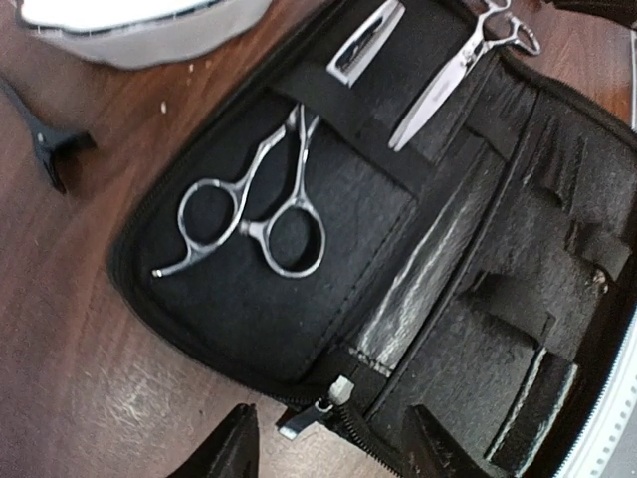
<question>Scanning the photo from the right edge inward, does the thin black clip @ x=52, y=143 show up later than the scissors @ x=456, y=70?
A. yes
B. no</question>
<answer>A</answer>
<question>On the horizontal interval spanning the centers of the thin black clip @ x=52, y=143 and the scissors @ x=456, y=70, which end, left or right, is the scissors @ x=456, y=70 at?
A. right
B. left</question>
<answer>A</answer>
